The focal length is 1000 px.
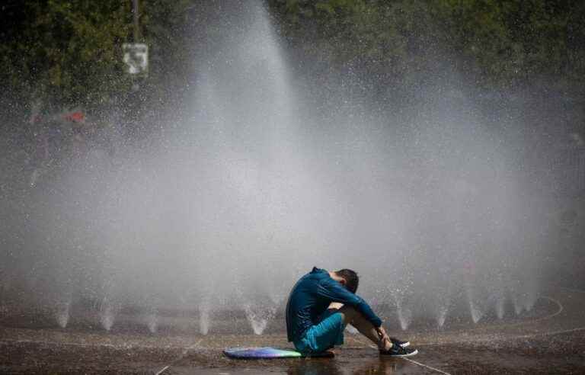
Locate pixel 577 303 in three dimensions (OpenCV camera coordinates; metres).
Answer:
(3.71, 1.51, 12.93)

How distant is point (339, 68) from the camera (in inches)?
1319

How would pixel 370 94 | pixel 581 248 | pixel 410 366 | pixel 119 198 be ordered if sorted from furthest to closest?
1. pixel 370 94
2. pixel 581 248
3. pixel 119 198
4. pixel 410 366

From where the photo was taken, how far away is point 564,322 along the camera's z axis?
10.8 meters

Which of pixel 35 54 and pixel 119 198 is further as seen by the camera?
pixel 35 54

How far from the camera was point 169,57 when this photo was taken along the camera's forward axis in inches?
1412

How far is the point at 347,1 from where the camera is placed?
118 ft

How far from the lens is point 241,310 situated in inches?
455

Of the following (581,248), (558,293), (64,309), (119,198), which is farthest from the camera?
(581,248)

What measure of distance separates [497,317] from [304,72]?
23.4 meters

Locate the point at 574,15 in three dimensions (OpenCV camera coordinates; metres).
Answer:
(10.83, -6.59, 38.19)

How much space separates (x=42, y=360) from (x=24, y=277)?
23.7ft

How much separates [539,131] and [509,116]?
1.16 metres

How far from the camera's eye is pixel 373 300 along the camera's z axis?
41.6ft

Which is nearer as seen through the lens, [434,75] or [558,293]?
[558,293]

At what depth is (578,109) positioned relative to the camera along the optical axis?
36219 millimetres

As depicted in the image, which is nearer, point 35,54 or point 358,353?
point 358,353

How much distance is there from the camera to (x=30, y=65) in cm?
2841

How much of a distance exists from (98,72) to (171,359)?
21197 millimetres

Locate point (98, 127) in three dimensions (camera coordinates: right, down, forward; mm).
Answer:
(-5095, -1572, 26156)

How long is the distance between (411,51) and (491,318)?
84.6 feet

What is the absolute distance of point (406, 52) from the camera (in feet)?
118

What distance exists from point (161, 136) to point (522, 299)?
39.2 ft
